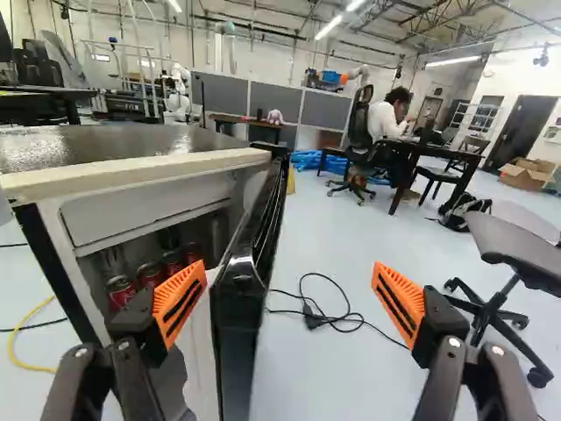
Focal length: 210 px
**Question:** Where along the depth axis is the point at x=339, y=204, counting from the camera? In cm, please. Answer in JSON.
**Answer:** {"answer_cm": 242.1}

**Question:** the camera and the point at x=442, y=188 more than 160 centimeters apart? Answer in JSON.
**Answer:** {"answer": true}

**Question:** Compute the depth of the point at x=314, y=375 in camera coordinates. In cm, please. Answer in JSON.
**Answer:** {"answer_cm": 80.9}

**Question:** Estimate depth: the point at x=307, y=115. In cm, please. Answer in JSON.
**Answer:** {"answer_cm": 353.4}

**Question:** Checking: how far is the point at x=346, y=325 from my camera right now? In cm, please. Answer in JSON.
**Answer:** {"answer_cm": 104.0}

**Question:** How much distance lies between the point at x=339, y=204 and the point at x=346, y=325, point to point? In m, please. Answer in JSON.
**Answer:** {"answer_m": 1.576}

